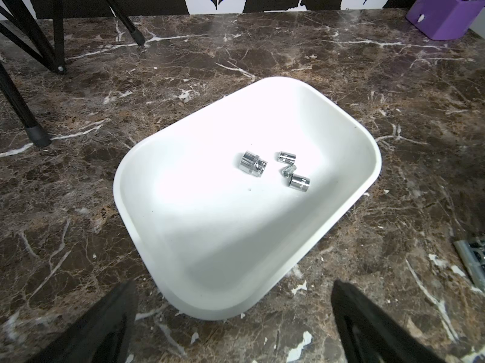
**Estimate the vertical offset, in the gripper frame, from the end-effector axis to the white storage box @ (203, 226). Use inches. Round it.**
The TCP, moving up or down in the gripper's frame to center on the white storage box @ (203, 226), needs to go 2 inches down.

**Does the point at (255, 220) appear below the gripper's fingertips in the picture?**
No.

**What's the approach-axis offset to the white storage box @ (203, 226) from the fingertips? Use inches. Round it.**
Around 4 inches forward.

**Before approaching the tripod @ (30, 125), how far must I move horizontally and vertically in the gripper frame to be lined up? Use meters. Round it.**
Aligning the claw with the tripod @ (30, 125) in the end effector's frame takes 0.24 meters to the left and 0.03 meters up.

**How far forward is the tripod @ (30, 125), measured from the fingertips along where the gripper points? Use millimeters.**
Approx. 178 millimeters.

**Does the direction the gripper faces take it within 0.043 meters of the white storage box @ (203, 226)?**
No

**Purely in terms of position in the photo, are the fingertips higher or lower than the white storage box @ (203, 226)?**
The fingertips are lower in the photo.

